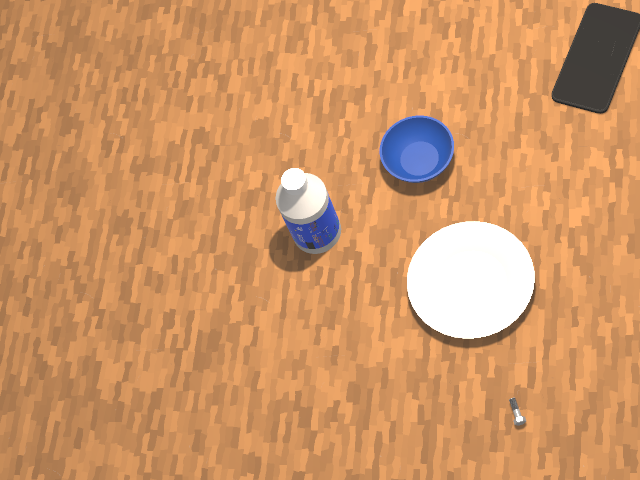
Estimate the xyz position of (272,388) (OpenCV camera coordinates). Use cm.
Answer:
(-5.9, 18.3, 177.0)

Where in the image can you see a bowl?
(417, 149)

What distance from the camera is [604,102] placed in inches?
72.48

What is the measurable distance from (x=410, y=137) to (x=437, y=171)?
2.55 inches

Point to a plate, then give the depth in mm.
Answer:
[470,279], 1777 mm

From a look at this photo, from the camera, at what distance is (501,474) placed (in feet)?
5.478

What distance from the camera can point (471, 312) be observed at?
1.758 metres

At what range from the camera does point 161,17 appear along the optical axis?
204.4cm

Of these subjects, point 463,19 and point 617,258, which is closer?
point 617,258

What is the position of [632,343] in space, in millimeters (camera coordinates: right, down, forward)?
(371, 123, 1706)

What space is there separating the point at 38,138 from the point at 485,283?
0.666 m

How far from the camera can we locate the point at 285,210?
5.738 ft

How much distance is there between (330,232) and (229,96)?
0.281m

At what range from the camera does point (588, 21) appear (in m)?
1.897

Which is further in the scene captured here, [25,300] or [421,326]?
[25,300]

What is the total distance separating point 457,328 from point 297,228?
23.2 centimetres

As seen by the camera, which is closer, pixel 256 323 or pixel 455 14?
pixel 256 323

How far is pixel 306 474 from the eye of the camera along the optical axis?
171.5 centimetres

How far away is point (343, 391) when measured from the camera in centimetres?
175.1
